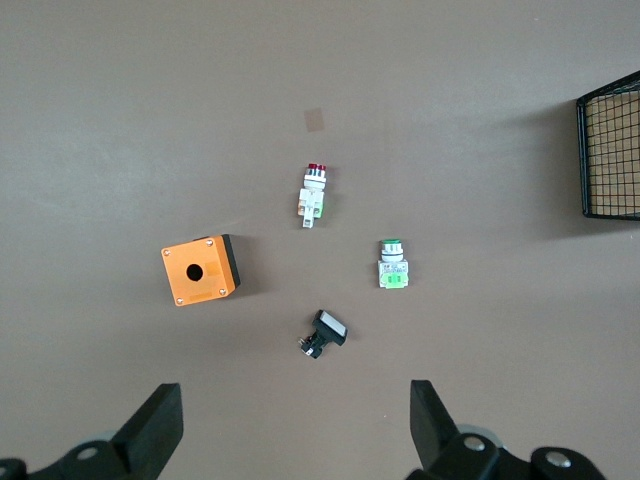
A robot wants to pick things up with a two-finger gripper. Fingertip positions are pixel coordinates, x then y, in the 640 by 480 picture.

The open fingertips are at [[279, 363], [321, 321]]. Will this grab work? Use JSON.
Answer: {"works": false, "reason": "finger_hits_object"}

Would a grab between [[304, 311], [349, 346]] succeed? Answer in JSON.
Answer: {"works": true}

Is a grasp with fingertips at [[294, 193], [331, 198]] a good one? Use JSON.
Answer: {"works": true}

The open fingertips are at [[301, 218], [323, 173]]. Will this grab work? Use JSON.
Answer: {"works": false, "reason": "too_narrow"}

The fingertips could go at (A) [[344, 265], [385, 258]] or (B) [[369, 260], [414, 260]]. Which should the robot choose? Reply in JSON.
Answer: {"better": "B", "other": "finger_hits_object"}

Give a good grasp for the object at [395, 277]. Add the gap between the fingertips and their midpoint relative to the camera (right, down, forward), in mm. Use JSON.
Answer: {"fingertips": [[370, 263], [412, 260]], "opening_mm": 58, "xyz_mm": [93, 24, 531]}

